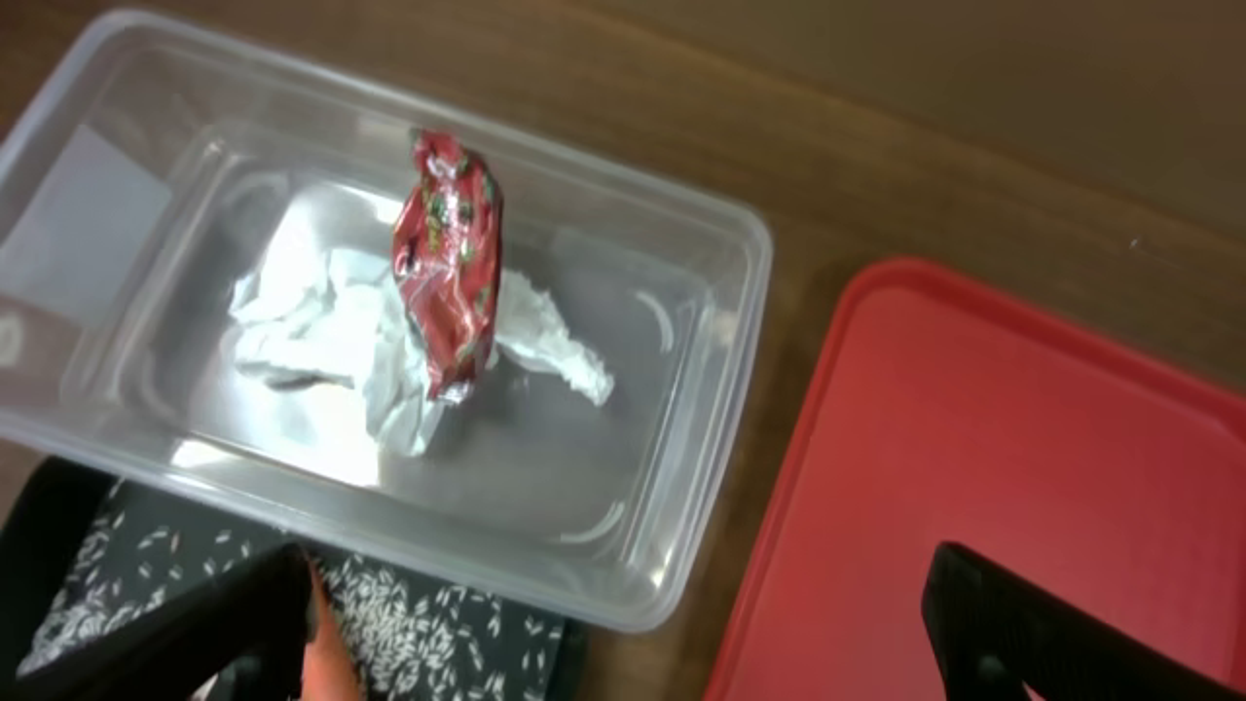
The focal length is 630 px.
Q: Does the shiny red candy wrapper measure narrower than 3 cm? True or false?
A: False
Q: Considering the location of the shiny red candy wrapper @ (x=448, y=254), what displacement along the camera's left/right, up/down and forward/back would the crumpled white tissue @ (x=320, y=333) need to reach it? [centimeters] Count right and up and forward as positive.
A: +7.2, +3.8, -2.0
